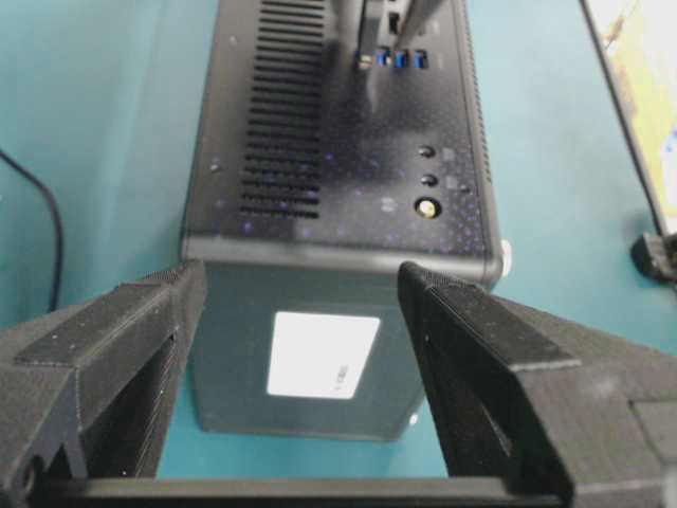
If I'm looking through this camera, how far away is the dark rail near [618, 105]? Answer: roughly 60.4cm
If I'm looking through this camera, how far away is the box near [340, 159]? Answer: roughly 26.8cm
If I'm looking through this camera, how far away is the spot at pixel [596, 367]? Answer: roughly 9.4cm
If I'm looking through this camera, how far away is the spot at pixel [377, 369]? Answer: roughly 31.3cm
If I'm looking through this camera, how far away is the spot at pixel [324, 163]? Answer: roughly 26.6cm
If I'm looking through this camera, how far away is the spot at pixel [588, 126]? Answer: roughly 58.1cm
